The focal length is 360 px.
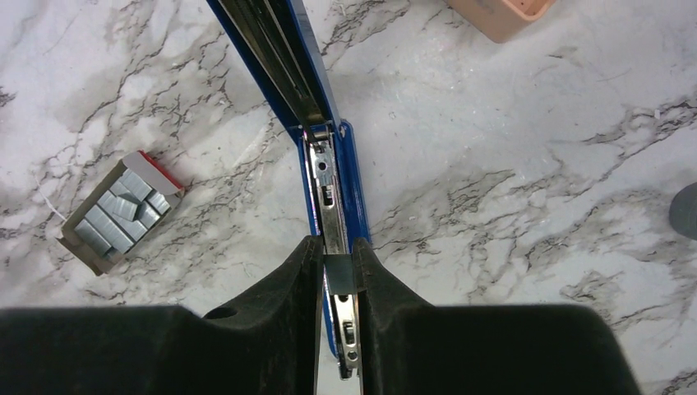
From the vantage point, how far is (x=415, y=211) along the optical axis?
0.694ft

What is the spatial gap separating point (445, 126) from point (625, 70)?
3.82 inches

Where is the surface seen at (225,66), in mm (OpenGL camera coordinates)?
(-72, 77, -205)

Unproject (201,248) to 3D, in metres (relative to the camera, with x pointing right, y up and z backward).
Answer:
(-0.096, -0.032, -0.229)

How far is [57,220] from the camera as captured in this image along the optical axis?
0.771 feet

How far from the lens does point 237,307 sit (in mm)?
77

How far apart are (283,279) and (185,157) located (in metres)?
0.154

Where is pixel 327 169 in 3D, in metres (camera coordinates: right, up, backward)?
(-0.012, 0.016, -0.184)

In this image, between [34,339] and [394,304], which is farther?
[394,304]

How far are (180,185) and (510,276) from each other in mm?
210

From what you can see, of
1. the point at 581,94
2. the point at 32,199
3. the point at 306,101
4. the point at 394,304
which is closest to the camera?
the point at 394,304

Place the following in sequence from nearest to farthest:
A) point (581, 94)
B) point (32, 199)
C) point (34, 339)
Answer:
1. point (34, 339)
2. point (581, 94)
3. point (32, 199)

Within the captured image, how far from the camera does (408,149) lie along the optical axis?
0.205 m

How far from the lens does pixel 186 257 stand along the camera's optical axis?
0.231 metres

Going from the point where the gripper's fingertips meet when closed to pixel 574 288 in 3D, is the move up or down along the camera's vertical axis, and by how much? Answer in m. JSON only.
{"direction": "down", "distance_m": 0.034}

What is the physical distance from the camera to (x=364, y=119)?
20.4cm

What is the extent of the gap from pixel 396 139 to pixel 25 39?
23.1 cm

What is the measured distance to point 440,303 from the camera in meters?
0.222

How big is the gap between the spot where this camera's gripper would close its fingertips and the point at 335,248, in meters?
0.037

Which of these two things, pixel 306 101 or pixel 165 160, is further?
pixel 165 160

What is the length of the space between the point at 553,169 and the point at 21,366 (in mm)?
223

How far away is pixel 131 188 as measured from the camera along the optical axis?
21.2cm

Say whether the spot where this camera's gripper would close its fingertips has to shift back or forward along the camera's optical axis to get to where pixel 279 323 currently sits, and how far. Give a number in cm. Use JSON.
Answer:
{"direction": "back", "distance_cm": 8.4}

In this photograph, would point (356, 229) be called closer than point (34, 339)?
No

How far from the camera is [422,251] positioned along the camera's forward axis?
0.709ft

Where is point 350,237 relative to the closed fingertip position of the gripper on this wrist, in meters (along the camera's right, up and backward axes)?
(0.005, -0.001, -0.043)
